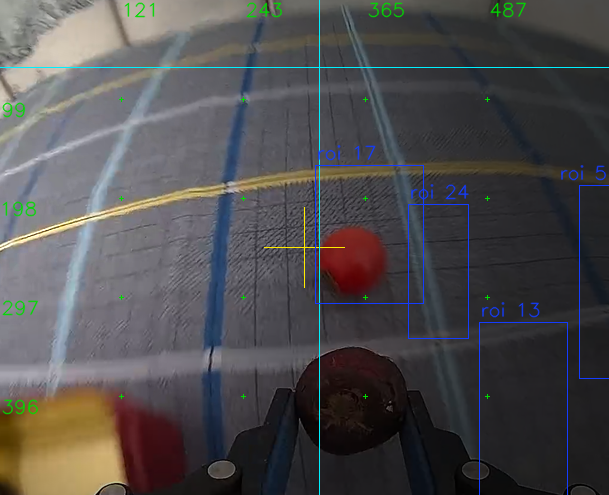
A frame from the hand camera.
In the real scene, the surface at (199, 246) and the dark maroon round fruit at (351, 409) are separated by 13 cm, point to point.
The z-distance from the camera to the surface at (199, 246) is 20 cm.
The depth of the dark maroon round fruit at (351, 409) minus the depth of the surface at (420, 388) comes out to -5 cm.
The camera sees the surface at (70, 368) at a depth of 17 cm.
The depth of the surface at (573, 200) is 20 cm.
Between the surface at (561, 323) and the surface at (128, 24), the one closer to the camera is the surface at (561, 323).
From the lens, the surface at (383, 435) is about 10 cm away.
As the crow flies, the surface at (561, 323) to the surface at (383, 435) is 12 cm.
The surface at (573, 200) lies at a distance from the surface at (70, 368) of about 33 cm.
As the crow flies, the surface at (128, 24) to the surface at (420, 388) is 110 cm.
